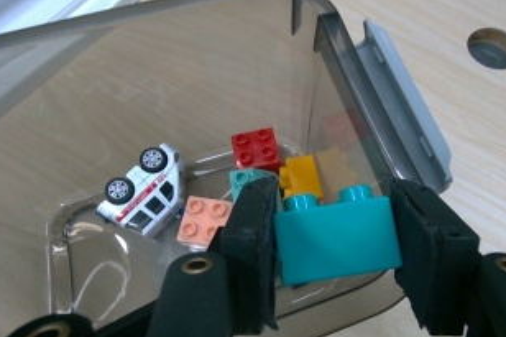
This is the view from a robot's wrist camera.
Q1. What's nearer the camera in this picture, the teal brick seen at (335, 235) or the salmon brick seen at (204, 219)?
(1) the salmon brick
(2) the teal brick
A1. 2

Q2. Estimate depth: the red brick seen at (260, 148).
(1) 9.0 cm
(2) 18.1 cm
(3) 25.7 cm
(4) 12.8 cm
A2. 3

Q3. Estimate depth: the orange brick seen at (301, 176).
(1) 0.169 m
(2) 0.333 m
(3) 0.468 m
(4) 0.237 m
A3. 4

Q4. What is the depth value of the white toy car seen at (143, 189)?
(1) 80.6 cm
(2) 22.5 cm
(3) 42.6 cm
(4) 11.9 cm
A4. 2

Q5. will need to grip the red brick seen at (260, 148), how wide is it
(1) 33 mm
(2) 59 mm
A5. 1

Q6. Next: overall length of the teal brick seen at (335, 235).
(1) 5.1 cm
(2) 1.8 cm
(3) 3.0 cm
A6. 3

